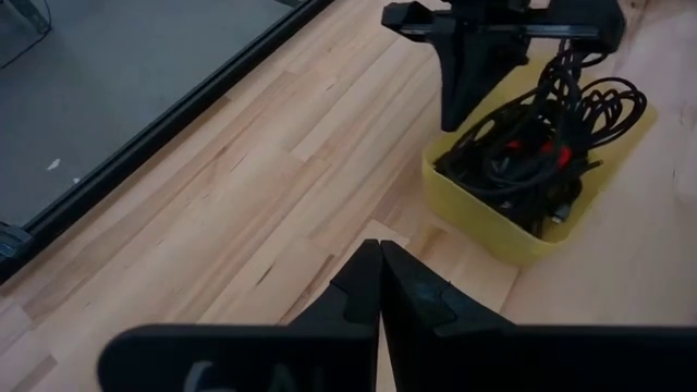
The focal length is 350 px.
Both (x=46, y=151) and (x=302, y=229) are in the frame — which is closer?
(x=302, y=229)

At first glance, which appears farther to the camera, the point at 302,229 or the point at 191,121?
the point at 191,121

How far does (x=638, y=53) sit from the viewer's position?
0.435 metres

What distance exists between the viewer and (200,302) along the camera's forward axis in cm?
30.8

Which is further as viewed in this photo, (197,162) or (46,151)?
(46,151)

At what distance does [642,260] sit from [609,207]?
5.4cm

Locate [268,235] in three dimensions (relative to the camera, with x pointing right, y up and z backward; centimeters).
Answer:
(-7.9, -3.5, -33.7)

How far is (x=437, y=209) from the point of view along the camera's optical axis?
332 mm

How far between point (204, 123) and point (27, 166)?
1.663 meters

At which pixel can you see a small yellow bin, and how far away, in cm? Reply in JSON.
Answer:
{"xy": [511, 233], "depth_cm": 27.9}

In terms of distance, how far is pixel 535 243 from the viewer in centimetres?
26.9

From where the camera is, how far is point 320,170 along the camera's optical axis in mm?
372

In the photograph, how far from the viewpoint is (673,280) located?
291 millimetres

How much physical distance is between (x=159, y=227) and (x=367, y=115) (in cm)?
25.0

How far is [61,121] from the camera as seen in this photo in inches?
65.23

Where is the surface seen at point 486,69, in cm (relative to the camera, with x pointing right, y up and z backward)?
(10.6, 10.2, -27.6)

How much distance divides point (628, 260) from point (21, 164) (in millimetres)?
2099

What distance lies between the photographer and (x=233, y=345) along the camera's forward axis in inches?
1.34
